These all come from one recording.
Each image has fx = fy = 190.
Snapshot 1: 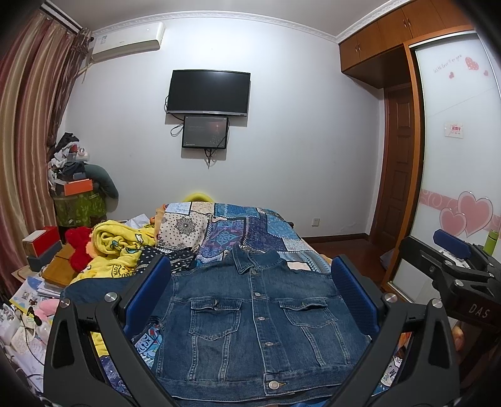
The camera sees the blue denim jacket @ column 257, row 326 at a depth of 0.35 meters.
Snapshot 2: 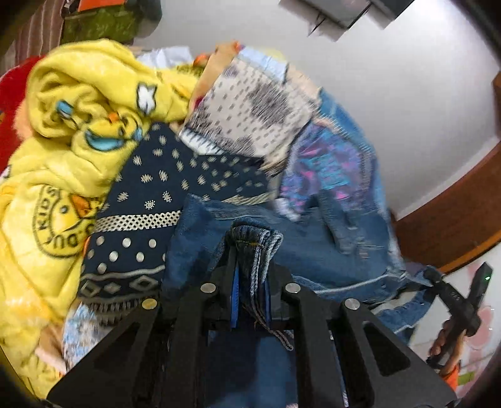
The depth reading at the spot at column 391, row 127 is 1.13 meters.
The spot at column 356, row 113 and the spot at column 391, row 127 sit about 0.33 meters from each other.
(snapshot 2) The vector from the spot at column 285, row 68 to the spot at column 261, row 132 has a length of 0.23 meters.
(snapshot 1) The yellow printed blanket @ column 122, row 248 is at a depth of 0.60 meters.
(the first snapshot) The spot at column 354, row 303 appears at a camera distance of 0.08 meters.
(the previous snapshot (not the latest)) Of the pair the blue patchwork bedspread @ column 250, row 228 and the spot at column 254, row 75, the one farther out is the spot at column 254, row 75.
